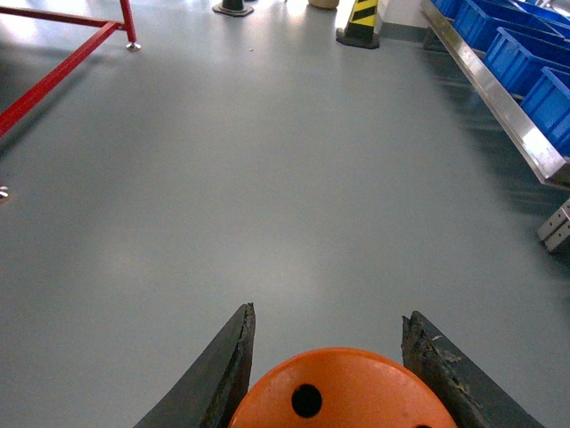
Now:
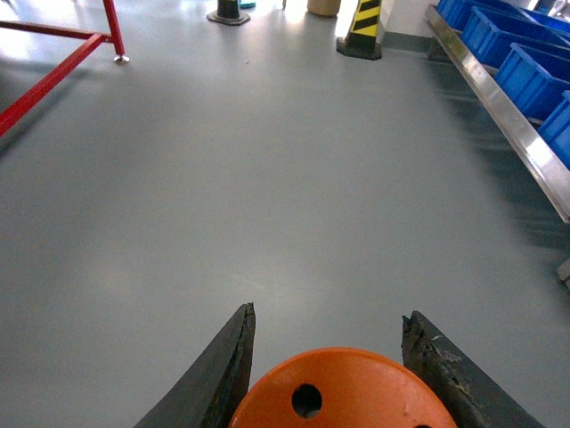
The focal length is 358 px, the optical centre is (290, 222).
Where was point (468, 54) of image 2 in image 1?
[460, 41]
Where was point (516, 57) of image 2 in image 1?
[501, 40]
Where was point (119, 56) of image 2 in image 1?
[131, 43]
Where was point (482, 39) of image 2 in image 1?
[472, 25]
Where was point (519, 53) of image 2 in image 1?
[505, 35]
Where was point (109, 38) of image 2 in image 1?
[123, 26]
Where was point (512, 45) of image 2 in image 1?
[499, 28]
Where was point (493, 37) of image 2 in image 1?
[482, 23]
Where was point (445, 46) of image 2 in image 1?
[439, 35]
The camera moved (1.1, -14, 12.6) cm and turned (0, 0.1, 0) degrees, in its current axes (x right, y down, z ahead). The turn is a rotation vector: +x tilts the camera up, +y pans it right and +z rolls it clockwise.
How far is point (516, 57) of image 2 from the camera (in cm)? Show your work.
In image 1: (501, 40)
Lens distortion: small
With the camera's turn undone = (501, 40) rotated by (0, -0.1, 0) degrees = (500, 40)
Shift in y = 40 − 57 = -17 px
Pixels from centre = 40 − 222 = -182 px
Depth = (focal length × move down − pixels from centre × move ahead) ÷ shift = (358 × (-14) − (-182) × 12.6) ÷ (-17) = (-5012 − (-2293.2)) ÷ (-17) = -2718.8 ÷ (-17) = 159.9 cm
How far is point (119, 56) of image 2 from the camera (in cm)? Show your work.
In image 1: (131, 43)
Lens distortion: small
With the camera's turn undone = (131, 43) rotated by (0, -0.1, 0) degrees = (130, 43)
Shift in y = 43 − 56 = -13 px
Pixels from centre = 43 − 222 = -179 px
Depth = (focal length × move down − pixels from centre × move ahead) ÷ shift = (358 × (-14) − (-179) × 12.6) ÷ (-13) = (-5012 − (-2255.4)) ÷ (-13) = -2756.6 ÷ (-13) = 212.0 cm
